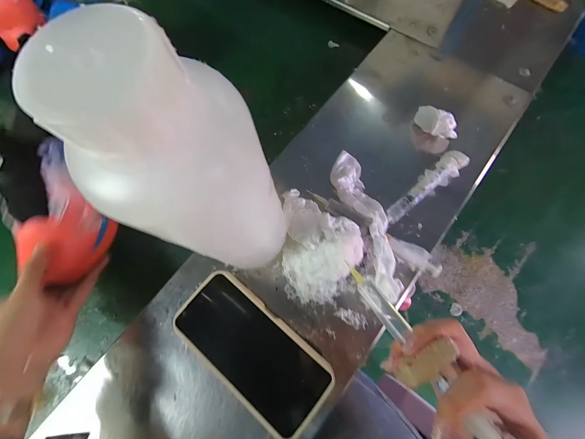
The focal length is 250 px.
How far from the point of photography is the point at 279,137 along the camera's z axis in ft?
1.332

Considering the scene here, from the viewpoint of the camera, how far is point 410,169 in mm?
342

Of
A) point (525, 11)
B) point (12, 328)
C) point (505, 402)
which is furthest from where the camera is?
point (525, 11)

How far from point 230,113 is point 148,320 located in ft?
0.912

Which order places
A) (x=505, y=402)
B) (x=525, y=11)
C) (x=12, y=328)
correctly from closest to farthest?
1. (x=505, y=402)
2. (x=12, y=328)
3. (x=525, y=11)

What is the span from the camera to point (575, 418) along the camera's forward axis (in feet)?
3.290

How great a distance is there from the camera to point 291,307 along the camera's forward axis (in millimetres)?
294

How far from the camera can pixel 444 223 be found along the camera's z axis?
0.314m

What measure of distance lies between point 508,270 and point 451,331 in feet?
3.675

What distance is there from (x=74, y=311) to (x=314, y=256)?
28.2 cm

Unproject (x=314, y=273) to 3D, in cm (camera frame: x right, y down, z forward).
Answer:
(2.5, 6.0, 27.8)

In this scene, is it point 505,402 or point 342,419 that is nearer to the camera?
point 505,402

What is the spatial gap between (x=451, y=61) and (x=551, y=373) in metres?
1.295

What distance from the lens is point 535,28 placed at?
406 mm

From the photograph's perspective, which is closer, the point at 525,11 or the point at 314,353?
the point at 314,353

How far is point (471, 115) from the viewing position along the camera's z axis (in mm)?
359

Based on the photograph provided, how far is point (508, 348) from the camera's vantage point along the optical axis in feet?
2.980

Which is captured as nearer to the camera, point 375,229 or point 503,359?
point 375,229

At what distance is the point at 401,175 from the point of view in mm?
347

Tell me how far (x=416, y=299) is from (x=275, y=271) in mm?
897

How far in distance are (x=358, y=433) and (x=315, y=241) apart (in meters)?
0.313

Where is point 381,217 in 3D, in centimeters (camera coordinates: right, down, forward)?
(10.5, -0.3, 29.8)

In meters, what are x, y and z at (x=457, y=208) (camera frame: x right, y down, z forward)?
(0.209, -0.014, 0.318)
